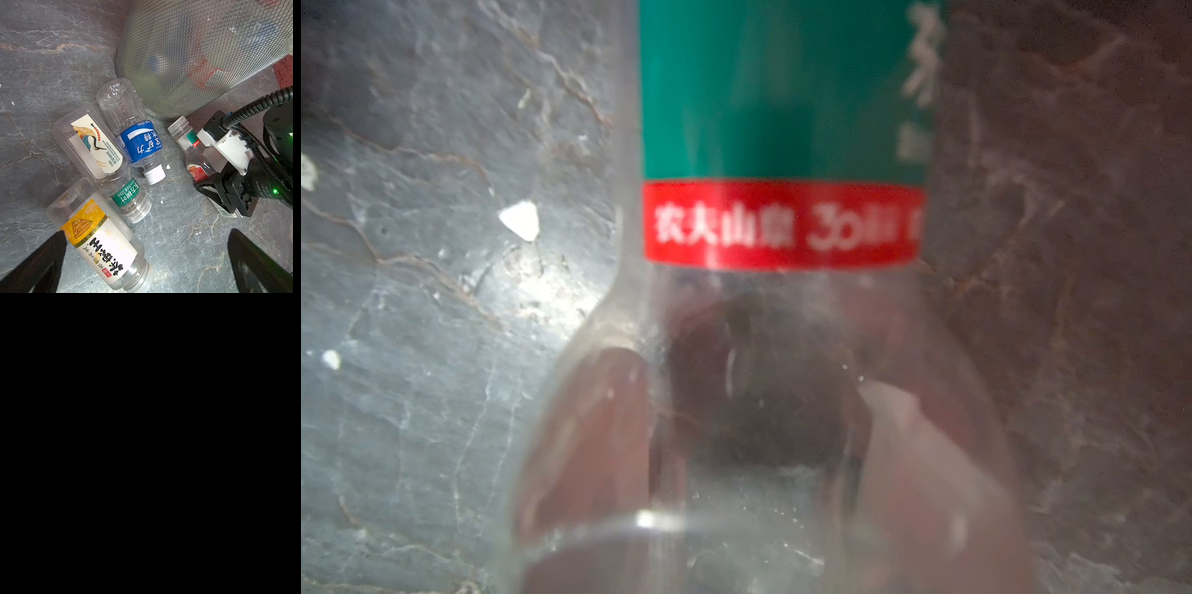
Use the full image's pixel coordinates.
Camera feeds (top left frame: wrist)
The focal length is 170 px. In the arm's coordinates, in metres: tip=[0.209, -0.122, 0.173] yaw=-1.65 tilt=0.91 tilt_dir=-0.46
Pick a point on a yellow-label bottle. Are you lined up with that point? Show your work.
Yellow-label bottle: at (99, 243)
Going straight down, the gripper lands at: (102, 226)
Offset right in the image ~ -0.001 m
Offset up in the image ~ -0.016 m
Image right, in the arm's axes = (cos(yaw), sin(yaw)) = (cos(-1.65), sin(-1.65)) = (-0.079, -0.997)
Image up, in the arm's axes = (-sin(yaw), cos(yaw)) = (0.997, -0.079)
Move = offset right * image right + offset up * image up = -0.001 * (-0.079, -0.997) + (-0.016) * (0.997, -0.079) = (-0.016, 0.002) m
New position = tip + move = (0.209, -0.122) + (-0.016, 0.002) = (0.193, -0.120) m
Distance to move = sqrt((-0.016)**2 + 0.002**2) = 0.016 m
Lined up (within 0.02 m)? 0.016 < 0.02, so yes
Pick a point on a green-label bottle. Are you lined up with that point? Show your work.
Green-label bottle: at (130, 200)
Going straight down, the gripper lands at: (102, 226)
Offset right in the image ~ 0.038 m
Offset up in the image ~ 0.028 m
Image right, in the arm's axes = (cos(yaw), sin(yaw)) = (cos(-1.65), sin(-1.65)) = (-0.079, -0.997)
Image up, in the arm's axes = (-sin(yaw), cos(yaw)) = (0.997, -0.079)
Move = offset right * image right + offset up * image up = 0.038 * (-0.079, -0.997) + 0.028 * (0.997, -0.079) = (0.025, -0.040) m
New position = tip + move = (0.209, -0.122) + (0.025, -0.040) = (0.234, -0.162) m
Distance to move = sqrt(0.025**2 + (-0.040)**2) = 0.047 m
Lined up (within 0.02 m)? 0.047 >= 0.02, so no
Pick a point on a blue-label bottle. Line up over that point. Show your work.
Blue-label bottle: at (140, 144)
Going straight down, the gripper lands at: (102, 226)
Offset right in the image ~ 0.046 m
Offset up in the image ~ 0.100 m
Image right, in the arm's axes = (cos(yaw), sin(yaw)) = (cos(-1.65), sin(-1.65)) = (-0.079, -0.997)
Image up, in the arm's axes = (-sin(yaw), cos(yaw)) = (0.997, -0.079)
Move = offset right * image right + offset up * image up = 0.046 * (-0.079, -0.997) + 0.100 * (0.997, -0.079) = (0.096, -0.054) m
New position = tip + move = (0.209, -0.122) + (0.096, -0.054) = (0.305, -0.176) m
Distance to move = sqrt(0.096**2 + (-0.054)**2) = 0.110 m
Lined up to begin with (within 0.02 m)? 0.110 >= 0.02, so no
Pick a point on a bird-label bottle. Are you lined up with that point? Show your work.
Bird-label bottle: at (92, 144)
Going straight down, the gripper lands at: (102, 226)
Offset right in the image ~ -0.021 m
Offset up in the image ~ 0.089 m
Image right, in the arm's axes = (cos(yaw), sin(yaw)) = (cos(-1.65), sin(-1.65)) = (-0.079, -0.997)
Image up, in the arm's axes = (-sin(yaw), cos(yaw)) = (0.997, -0.079)
Move = offset right * image right + offset up * image up = -0.021 * (-0.079, -0.997) + 0.089 * (0.997, -0.079) = (0.090, 0.014) m
New position = tip + move = (0.209, -0.122) + (0.090, 0.014) = (0.299, -0.108) m
Distance to move = sqrt(0.090**2 + 0.014**2) = 0.091 m
Lined up (within 0.02 m)? 0.091 >= 0.02, so no
